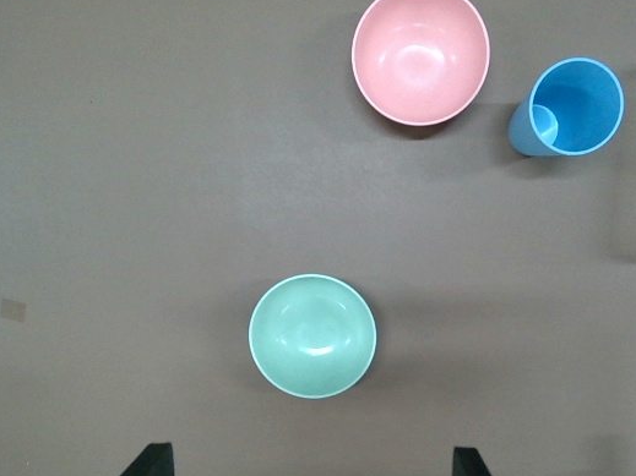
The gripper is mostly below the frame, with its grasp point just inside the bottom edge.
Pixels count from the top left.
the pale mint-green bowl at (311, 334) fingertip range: 391 mm
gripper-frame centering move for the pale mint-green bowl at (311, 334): left 28 mm, then down 44 mm
